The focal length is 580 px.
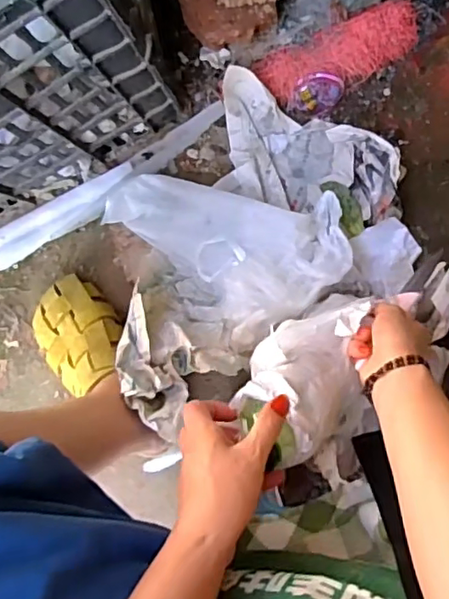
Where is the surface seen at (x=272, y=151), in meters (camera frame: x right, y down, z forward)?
(0.065, -0.198, 0.745)

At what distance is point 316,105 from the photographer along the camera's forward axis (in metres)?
0.738

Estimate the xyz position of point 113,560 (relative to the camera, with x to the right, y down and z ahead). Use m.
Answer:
(-0.075, 0.180, 0.445)

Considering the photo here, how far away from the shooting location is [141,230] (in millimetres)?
774

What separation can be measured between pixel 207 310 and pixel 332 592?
376mm

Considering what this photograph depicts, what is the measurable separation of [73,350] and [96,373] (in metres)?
0.050

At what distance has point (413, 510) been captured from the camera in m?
0.419

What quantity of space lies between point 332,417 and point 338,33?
0.486 meters

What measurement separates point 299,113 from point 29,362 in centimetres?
49.7

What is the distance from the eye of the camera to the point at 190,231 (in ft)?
2.503

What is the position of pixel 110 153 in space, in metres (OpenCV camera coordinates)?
(-0.155, -0.203, 0.791)

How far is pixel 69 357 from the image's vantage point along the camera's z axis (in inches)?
29.57

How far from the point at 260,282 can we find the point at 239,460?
24.4 cm

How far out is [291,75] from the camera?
72.6 cm

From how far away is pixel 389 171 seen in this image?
0.683 m

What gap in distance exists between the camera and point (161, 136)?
30.66 inches

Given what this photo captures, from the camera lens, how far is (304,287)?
67.1 cm

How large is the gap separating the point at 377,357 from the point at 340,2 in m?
0.468
